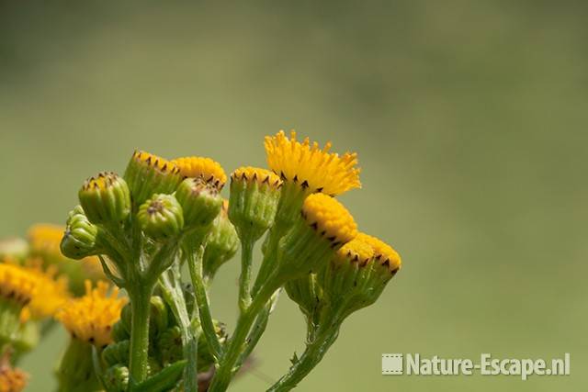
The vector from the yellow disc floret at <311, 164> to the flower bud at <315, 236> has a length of 1.0 centimetres.
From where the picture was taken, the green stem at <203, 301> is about 11.3 centimetres away.
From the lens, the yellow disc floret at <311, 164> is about 12.2 centimetres away.
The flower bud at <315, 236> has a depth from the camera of 11.5 centimetres.
